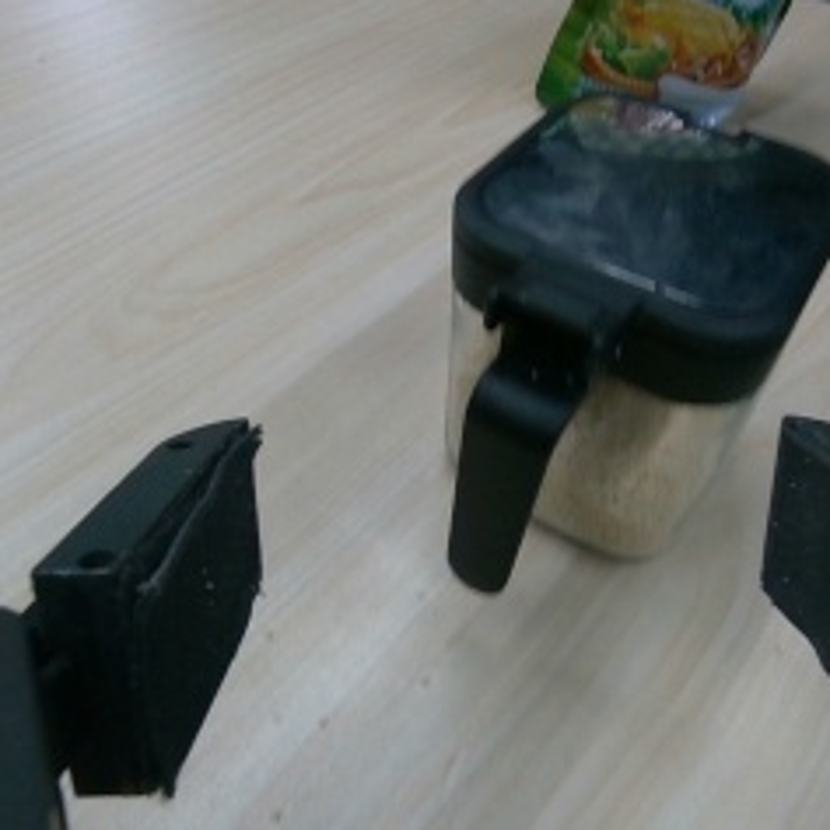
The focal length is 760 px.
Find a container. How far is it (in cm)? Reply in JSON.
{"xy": [649, 225], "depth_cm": 16.0}
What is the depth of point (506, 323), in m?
0.145
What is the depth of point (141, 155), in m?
0.321
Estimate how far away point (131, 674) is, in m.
0.067
